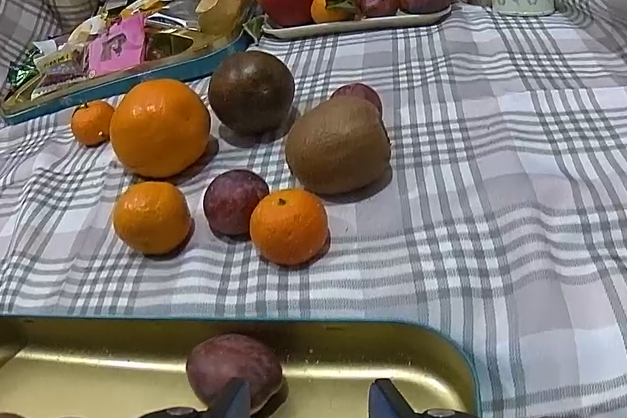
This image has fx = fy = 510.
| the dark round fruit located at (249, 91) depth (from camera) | 32.0 centimeters |
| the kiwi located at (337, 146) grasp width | 5.7 centimeters |
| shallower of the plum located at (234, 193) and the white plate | the plum |
